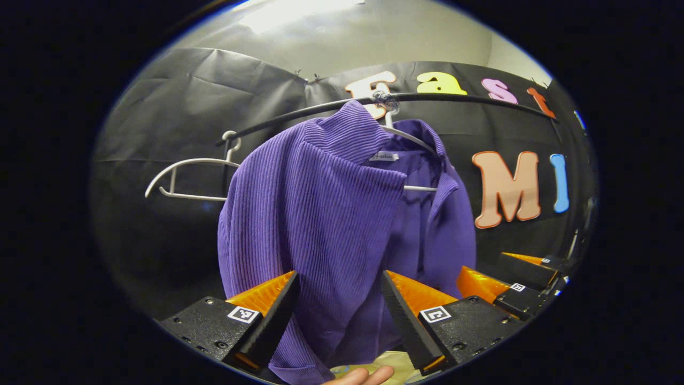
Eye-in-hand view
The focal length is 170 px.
Which has the lower depth value, the black rail located at (x=455, y=97) or point (x=286, y=120)? Reply in plain English.
The black rail located at (x=455, y=97) is in front.
I want to know how far the purple shirt located at (x=331, y=214) is from point (x=419, y=98). Give it in centimetres. Reply in plain English.
Around 25.0 cm, point to point.
How far does the camera sit from point (x=418, y=216), in centimetres? Reply in plain English.
Roughly 23.3 cm from the viewpoint.
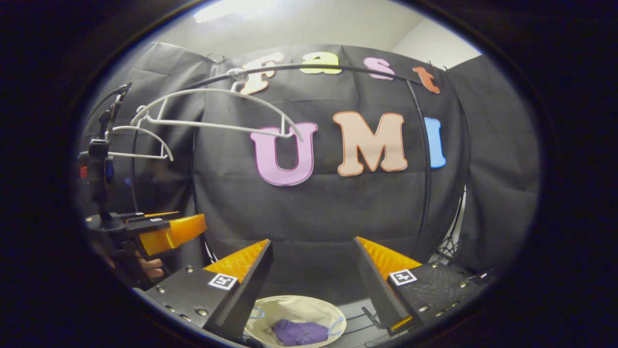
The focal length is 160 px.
I want to know how far point (x=231, y=158) is from point (x=297, y=282). Give it in centimetres. Reply in plain English.
Around 78.5 cm, point to point.
How far does the camera sit from point (x=295, y=166), in centimetres? Reply in plain English.
Roughly 65.5 cm from the viewpoint.
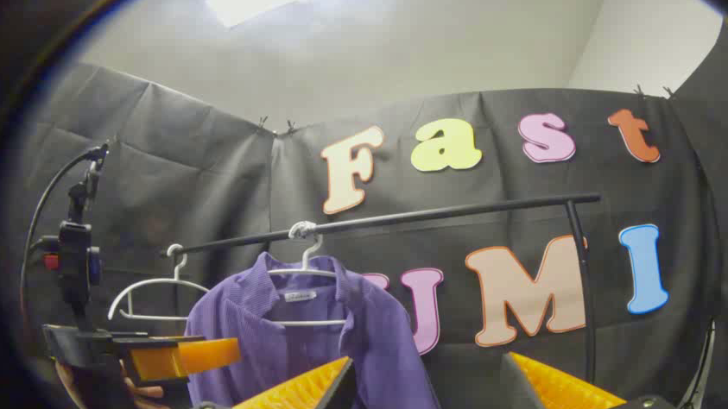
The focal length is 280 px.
I want to know how far point (x=610, y=68) is from point (x=642, y=349). Give it in centimetres. Reply in plain English.
Around 169.9 cm, point to point.
How far does the camera sit from point (x=317, y=313), in centimetres? Reply in plain English.
Roughly 43.1 cm from the viewpoint.
